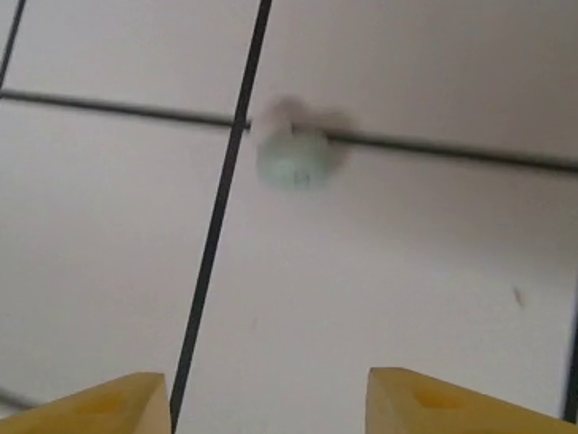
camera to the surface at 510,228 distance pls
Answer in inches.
The distance from the camera to the surface at 510,228 is 6.4 in.
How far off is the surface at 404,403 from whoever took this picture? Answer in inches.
Along the camera's viewing axis, the surface at 404,403 is 3.1 in out.
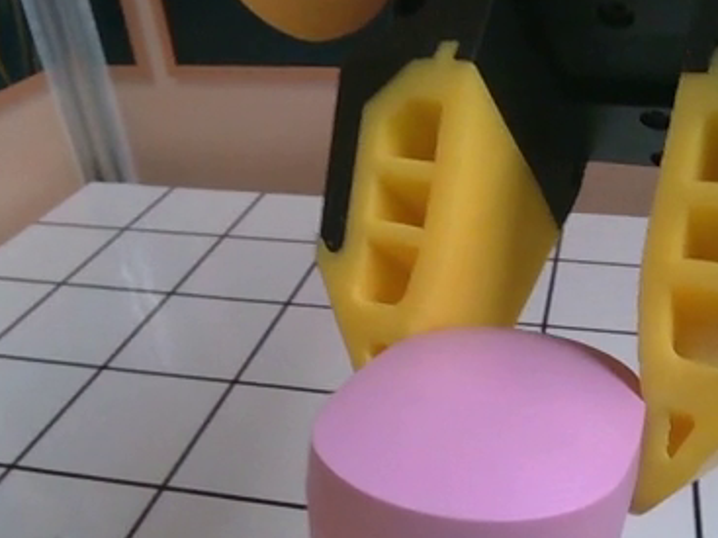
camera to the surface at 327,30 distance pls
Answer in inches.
The distance from the camera to the surface at 327,30 is 30.5 in.
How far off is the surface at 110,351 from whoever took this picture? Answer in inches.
Along the camera's viewing axis, the surface at 110,351 is 22.9 in out.
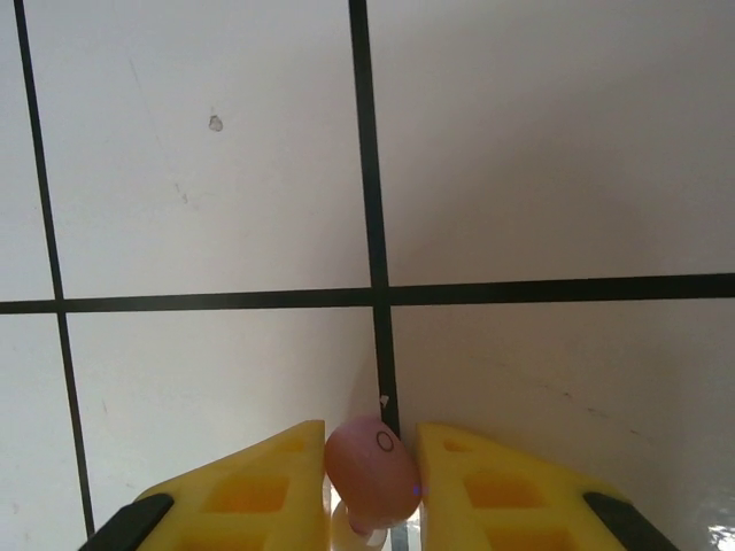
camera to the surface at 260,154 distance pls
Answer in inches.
The distance from the camera to the surface at 260,154 is 4.0 in.
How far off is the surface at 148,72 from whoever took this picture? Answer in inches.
Along the camera's viewing axis, the surface at 148,72 is 4.3 in out.
